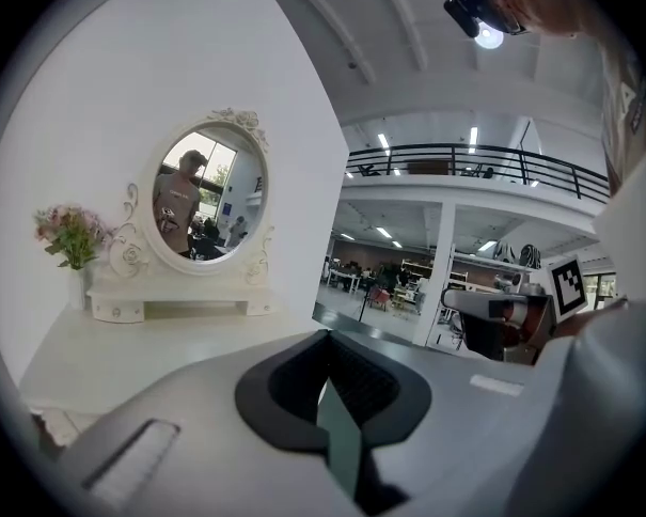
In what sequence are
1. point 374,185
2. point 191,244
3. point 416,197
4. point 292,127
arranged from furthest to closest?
point 374,185 > point 416,197 > point 292,127 > point 191,244

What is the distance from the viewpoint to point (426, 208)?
8.919ft

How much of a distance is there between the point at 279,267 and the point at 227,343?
0.50 meters

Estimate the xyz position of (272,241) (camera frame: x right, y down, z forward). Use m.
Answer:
(-0.256, -0.084, 0.799)

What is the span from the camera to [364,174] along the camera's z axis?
10.949 feet

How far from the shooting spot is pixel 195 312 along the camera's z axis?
505mm

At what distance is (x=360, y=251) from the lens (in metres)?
4.63

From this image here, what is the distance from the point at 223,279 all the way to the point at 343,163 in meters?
1.23

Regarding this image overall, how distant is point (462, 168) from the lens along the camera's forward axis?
214.3 cm

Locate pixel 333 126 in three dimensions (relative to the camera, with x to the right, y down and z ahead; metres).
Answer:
(0.079, -1.004, 1.017)

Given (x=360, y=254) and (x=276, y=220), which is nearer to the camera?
(x=276, y=220)

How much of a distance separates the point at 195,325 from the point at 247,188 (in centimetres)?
59.2

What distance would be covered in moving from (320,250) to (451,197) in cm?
242.2

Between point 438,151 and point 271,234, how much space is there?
3.69 metres

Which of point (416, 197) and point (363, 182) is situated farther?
point (363, 182)

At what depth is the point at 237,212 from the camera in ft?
2.14

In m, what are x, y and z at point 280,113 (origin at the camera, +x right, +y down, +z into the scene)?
(-0.216, -0.725, 0.629)

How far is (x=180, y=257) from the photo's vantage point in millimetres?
486

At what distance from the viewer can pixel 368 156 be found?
127.78 inches

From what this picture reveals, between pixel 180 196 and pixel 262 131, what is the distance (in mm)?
434

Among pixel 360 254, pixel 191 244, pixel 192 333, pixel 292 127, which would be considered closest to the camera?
pixel 192 333

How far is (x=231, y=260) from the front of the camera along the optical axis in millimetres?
630

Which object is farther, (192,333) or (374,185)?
(374,185)
